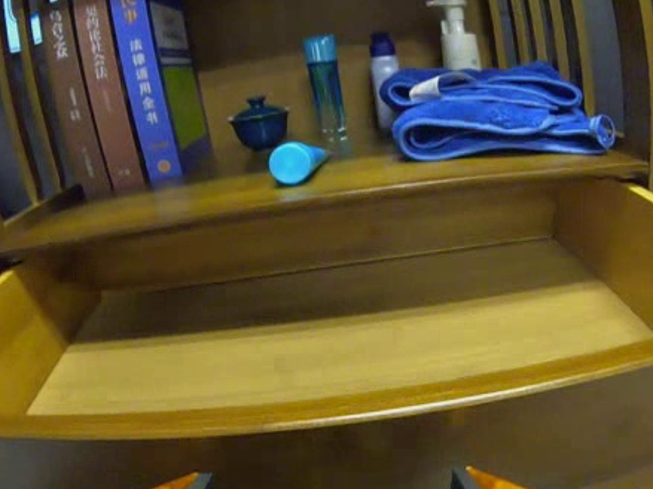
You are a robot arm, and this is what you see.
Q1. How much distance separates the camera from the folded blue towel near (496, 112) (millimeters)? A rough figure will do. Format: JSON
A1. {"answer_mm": 342}

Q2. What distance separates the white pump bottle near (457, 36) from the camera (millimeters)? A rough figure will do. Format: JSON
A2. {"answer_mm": 503}

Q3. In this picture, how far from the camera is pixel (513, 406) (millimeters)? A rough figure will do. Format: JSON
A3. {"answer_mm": 132}

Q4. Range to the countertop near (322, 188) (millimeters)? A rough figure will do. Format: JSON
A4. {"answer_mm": 334}

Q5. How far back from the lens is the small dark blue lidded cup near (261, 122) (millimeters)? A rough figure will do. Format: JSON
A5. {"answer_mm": 526}

